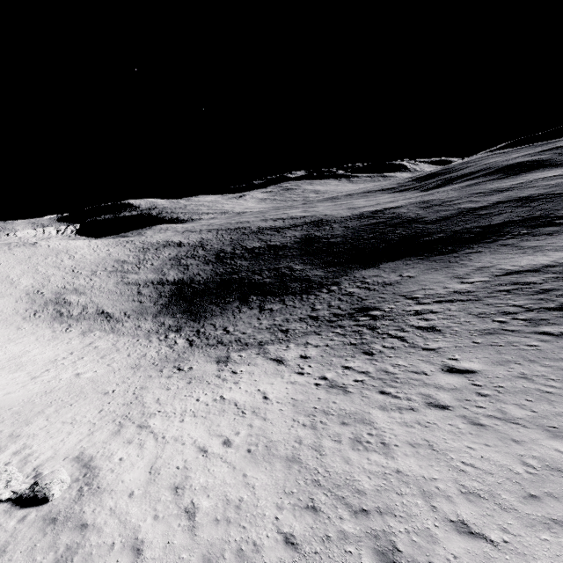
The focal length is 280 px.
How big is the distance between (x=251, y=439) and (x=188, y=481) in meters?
2.88

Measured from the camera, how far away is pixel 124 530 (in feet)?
26.7

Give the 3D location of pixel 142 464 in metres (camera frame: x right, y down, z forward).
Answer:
(-5.60, 7.37, 11.31)

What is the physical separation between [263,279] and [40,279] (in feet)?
148

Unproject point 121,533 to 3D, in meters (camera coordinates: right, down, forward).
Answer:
(-4.55, 7.18, 8.02)

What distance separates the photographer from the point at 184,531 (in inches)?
306

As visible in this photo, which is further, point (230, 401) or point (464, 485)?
point (230, 401)

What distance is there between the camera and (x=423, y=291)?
27188 millimetres

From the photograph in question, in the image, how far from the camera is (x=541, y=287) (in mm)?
20078

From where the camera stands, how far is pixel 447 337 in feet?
56.6

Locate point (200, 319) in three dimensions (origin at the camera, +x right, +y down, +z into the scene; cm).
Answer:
(-1207, 568, 4175)

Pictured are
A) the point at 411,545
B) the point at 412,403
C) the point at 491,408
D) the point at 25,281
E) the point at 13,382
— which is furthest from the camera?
the point at 25,281

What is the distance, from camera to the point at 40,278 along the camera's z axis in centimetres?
5638

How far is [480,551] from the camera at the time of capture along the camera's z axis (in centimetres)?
599

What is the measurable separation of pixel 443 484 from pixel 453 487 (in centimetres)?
24

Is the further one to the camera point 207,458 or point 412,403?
point 412,403

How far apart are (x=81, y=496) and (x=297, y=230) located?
72.4 meters

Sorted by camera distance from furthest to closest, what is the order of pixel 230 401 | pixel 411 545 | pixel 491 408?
pixel 230 401, pixel 491 408, pixel 411 545

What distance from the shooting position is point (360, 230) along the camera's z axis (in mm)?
61562

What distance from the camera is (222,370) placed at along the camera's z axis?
73.4ft

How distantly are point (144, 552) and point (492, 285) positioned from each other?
27112mm

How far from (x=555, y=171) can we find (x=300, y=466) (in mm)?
90887

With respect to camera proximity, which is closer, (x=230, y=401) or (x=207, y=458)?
(x=207, y=458)
